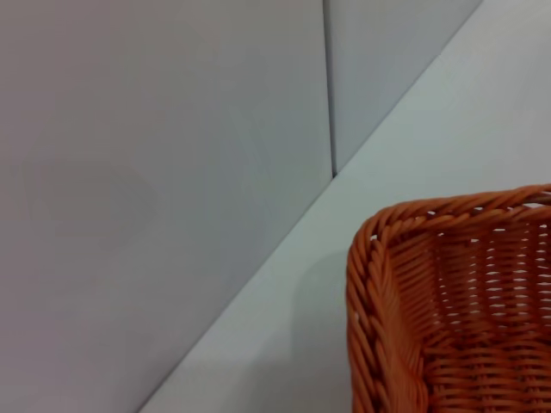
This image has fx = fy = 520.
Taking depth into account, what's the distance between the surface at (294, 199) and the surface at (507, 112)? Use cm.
~21 cm
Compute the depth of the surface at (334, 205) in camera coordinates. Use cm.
~41 cm
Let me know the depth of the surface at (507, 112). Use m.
~0.44 m
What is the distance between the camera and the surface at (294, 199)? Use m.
~0.37 m
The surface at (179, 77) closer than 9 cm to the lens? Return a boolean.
false
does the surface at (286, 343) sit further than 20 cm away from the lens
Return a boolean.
true
